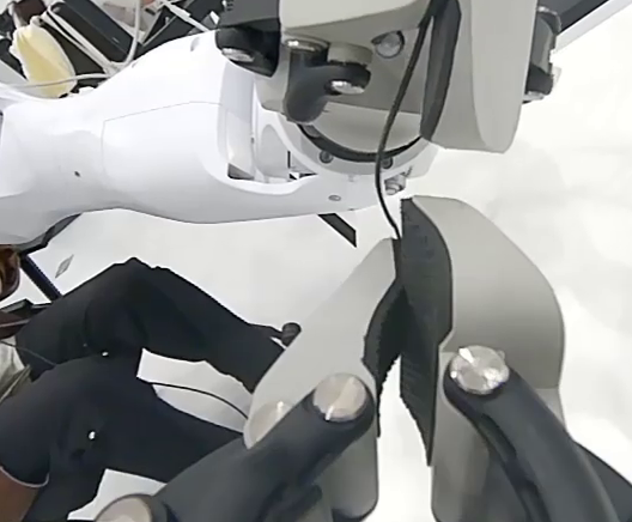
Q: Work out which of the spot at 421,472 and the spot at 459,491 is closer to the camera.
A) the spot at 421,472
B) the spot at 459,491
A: B
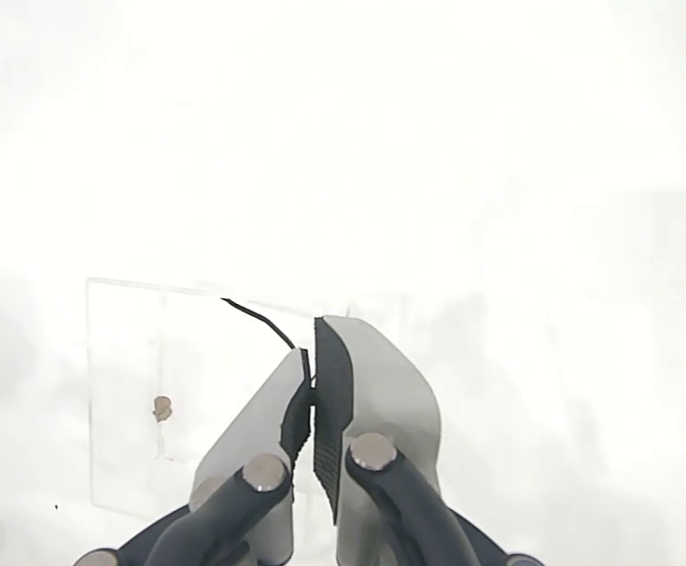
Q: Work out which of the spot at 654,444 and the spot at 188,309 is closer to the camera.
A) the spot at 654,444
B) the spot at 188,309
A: A
